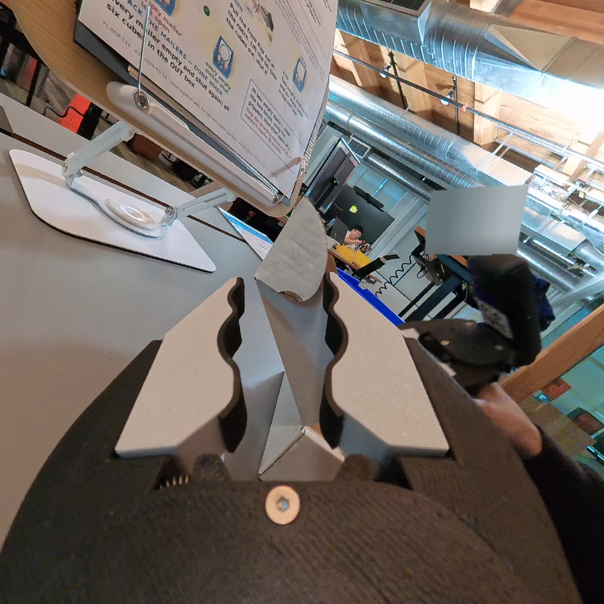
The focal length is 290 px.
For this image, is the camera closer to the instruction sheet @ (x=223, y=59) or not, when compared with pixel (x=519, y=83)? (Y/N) Y
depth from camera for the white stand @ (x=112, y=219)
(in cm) Looking through the camera, the white stand @ (x=112, y=219) is about 33.8 centimetres away.
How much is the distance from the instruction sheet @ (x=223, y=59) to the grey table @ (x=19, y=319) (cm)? Between the instruction sheet @ (x=223, y=59) and the grey table @ (x=19, y=319), the distance is 28.2 centimetres.
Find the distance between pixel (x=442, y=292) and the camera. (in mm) The distance from the camera to pixel (x=442, y=292) is 1772 millimetres.
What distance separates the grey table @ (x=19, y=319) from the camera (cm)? From the lens, the grey table @ (x=19, y=319) is about 16.7 centimetres away.
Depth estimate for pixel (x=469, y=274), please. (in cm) Looking through the camera, pixel (x=469, y=274) is about 170.8 centimetres away.
